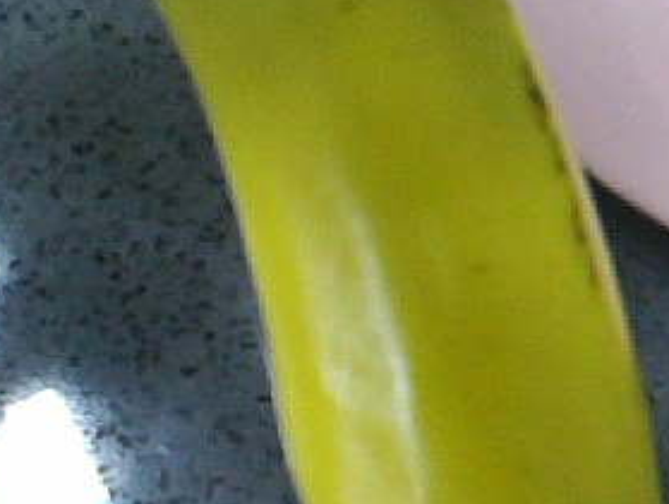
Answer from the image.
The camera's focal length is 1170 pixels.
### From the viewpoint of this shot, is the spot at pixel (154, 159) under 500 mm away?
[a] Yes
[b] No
[a]

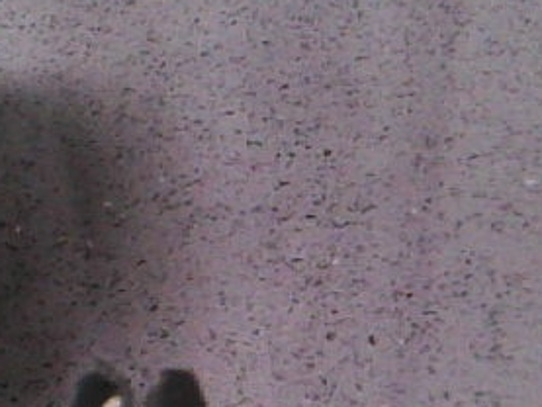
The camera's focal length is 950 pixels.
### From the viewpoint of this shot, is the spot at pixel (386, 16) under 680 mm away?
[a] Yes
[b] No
[a]

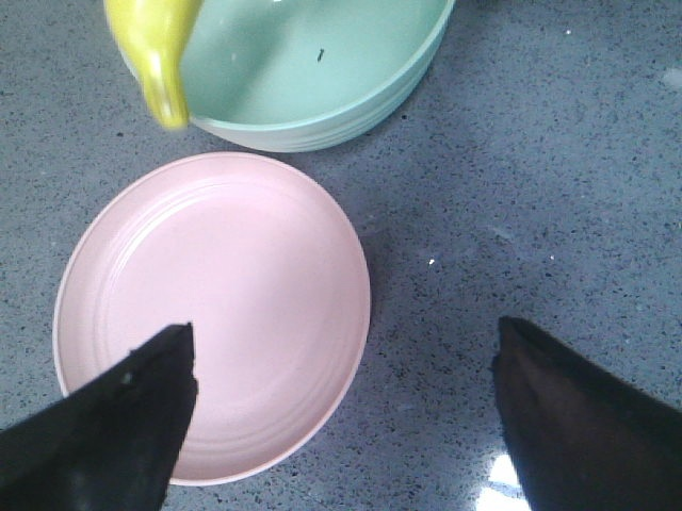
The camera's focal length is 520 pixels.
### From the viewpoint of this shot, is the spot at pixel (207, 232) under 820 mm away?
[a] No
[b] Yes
[b]

